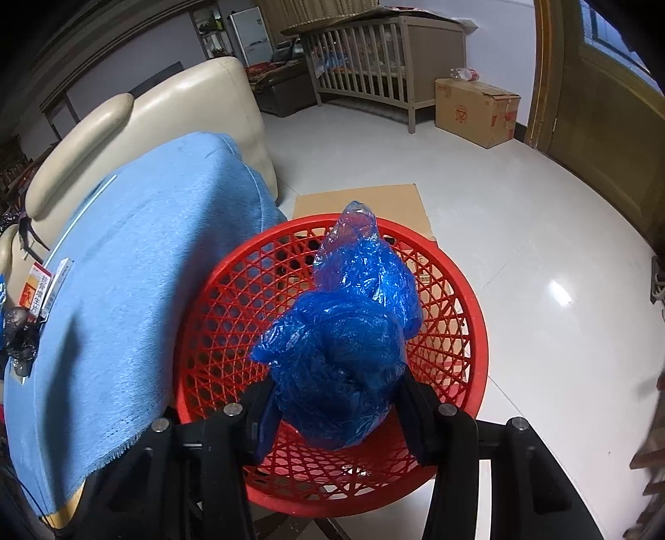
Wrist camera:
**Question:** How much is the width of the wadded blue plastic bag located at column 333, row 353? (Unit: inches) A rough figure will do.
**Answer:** around 2 inches

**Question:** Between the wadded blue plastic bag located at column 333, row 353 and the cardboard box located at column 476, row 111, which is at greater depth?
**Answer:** the cardboard box

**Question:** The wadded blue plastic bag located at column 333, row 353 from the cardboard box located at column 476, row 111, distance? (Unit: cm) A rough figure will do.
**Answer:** around 175 centimetres

